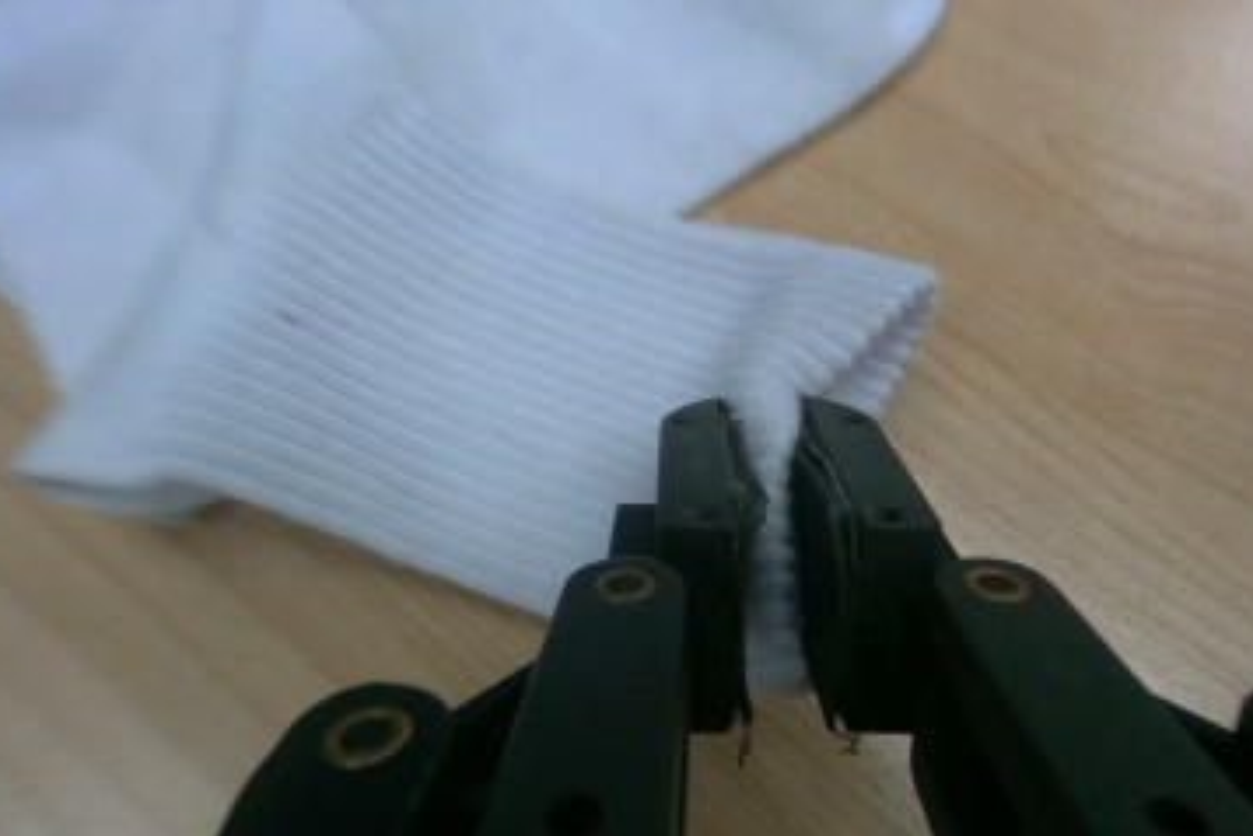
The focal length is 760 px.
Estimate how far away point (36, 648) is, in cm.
12.4
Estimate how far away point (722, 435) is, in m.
0.09
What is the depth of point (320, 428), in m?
0.11
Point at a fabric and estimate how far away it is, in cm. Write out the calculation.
Position in the image: (313, 204)
Opposite edges: (40, 342), (911, 342)
Size in the image = 911 - 40 = 871 px
Real size ≈ 14.9 cm
Distance = focal length · real size / size in the image = 760 · 14.9 / 871 = 13.0 cm
